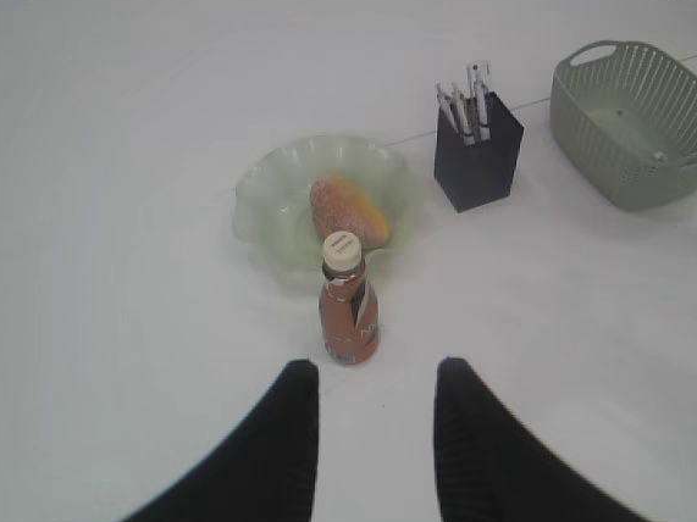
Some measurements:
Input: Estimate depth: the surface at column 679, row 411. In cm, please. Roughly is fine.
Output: 57 centimeters
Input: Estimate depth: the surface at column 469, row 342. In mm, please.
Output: 633 millimeters
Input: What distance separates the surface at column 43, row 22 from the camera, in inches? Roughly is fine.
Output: 43 inches
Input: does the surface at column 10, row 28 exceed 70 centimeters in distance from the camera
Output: yes
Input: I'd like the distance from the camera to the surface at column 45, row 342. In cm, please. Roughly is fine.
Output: 67 centimeters
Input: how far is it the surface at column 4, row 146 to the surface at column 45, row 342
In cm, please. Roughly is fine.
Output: 37 centimeters
